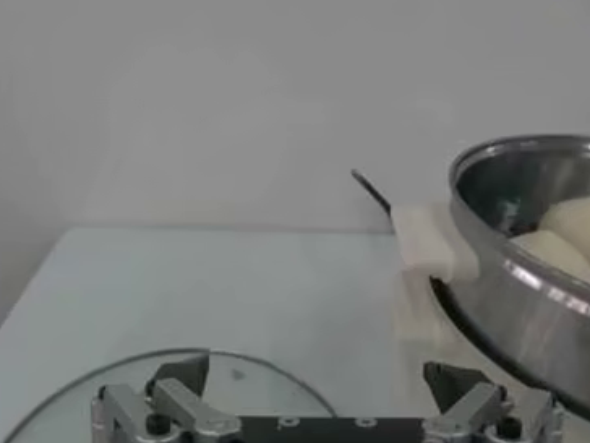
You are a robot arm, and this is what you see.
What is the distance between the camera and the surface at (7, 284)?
28.9 inches
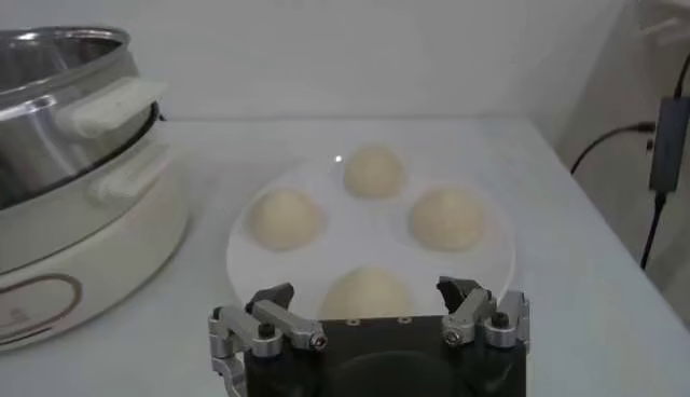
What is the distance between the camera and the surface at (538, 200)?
20.6 inches
